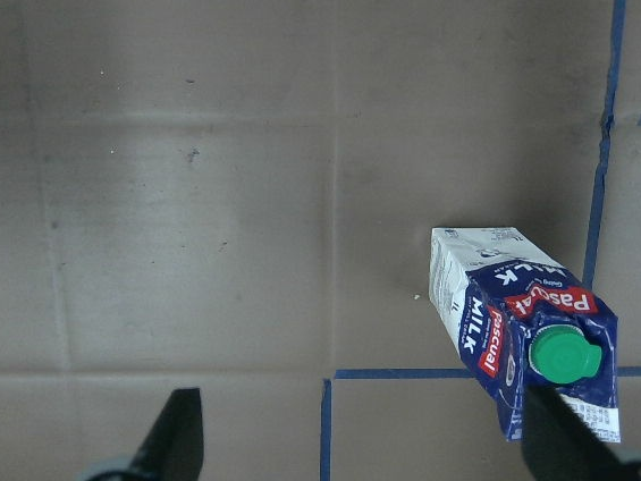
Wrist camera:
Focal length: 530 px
jaw tip to the green cap located at (563, 356) distance - 6.8 inches
